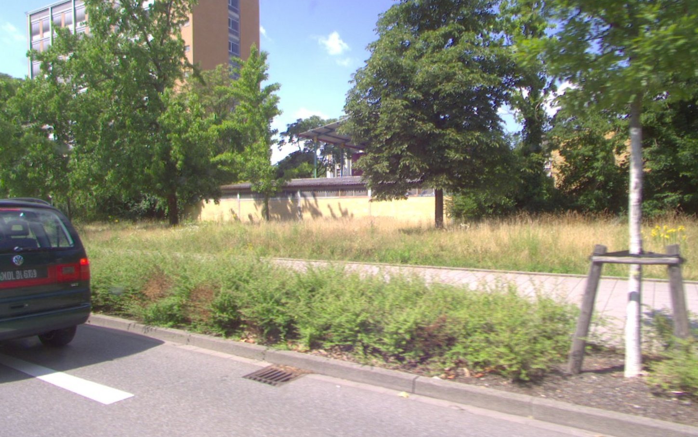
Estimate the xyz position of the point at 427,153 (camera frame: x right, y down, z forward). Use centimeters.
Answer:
(263, -210, 1590)

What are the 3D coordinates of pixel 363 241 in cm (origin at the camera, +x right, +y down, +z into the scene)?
(41, 62, 1313)

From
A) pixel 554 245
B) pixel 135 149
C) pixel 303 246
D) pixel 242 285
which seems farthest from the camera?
pixel 135 149

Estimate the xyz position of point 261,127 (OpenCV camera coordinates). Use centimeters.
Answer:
(-376, -377, 2051)

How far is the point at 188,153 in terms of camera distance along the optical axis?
24.4m

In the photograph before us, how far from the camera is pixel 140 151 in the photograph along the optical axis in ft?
74.8

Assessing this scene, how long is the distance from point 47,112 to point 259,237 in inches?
554

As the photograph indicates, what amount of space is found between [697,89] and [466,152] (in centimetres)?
1200

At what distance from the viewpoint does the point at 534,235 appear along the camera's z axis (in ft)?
38.3

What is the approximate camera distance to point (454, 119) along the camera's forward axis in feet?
53.3

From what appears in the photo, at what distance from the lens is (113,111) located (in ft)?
85.3

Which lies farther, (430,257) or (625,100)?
(430,257)

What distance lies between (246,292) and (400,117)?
10.8 metres

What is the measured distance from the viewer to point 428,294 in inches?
210

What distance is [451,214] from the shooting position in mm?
25470

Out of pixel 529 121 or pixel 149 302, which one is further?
pixel 529 121

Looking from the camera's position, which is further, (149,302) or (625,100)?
(149,302)

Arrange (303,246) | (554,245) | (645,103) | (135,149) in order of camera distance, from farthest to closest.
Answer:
(135,149) → (303,246) → (554,245) → (645,103)

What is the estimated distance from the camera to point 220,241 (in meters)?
16.4

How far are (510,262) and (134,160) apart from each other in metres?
19.0

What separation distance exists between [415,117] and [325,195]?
50.0 feet

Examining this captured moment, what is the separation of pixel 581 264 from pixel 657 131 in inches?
482

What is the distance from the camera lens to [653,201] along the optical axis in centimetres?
1830
